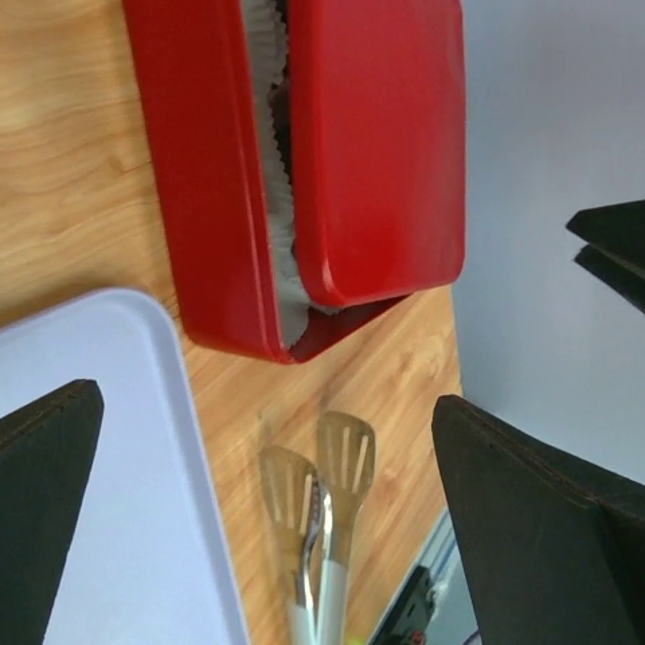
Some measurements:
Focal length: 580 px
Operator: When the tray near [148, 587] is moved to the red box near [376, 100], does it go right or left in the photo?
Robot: right
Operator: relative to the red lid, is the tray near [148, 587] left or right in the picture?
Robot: left
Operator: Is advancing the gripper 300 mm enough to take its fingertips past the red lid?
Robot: Yes
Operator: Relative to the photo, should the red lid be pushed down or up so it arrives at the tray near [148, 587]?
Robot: down
